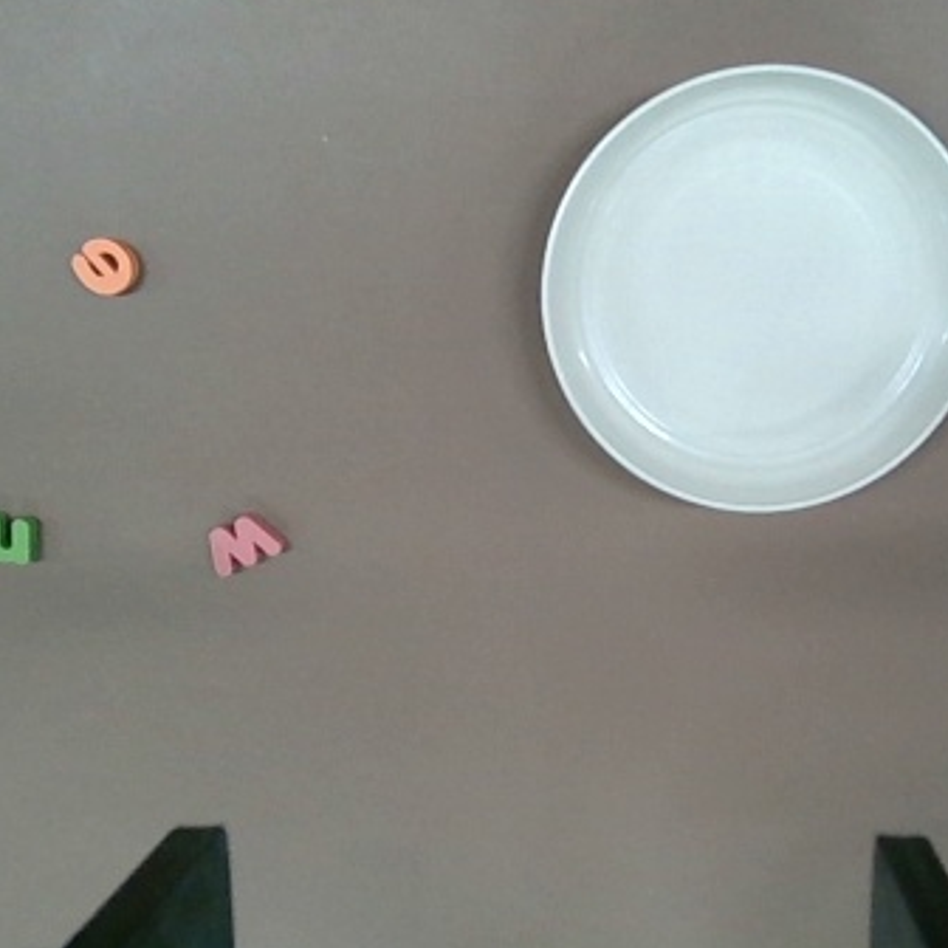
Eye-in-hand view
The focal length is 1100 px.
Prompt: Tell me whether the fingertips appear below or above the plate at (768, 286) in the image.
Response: below

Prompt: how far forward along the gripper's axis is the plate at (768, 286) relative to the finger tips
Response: 35.0 cm

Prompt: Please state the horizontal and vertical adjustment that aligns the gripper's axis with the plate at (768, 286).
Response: 7.6 cm to the right, 10.0 cm up

